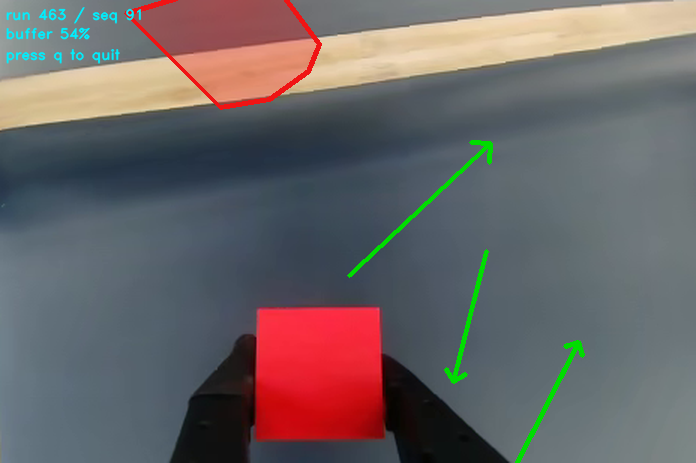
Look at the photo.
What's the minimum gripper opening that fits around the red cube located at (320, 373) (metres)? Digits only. 0.04
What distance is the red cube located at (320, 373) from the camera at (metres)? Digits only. 0.11
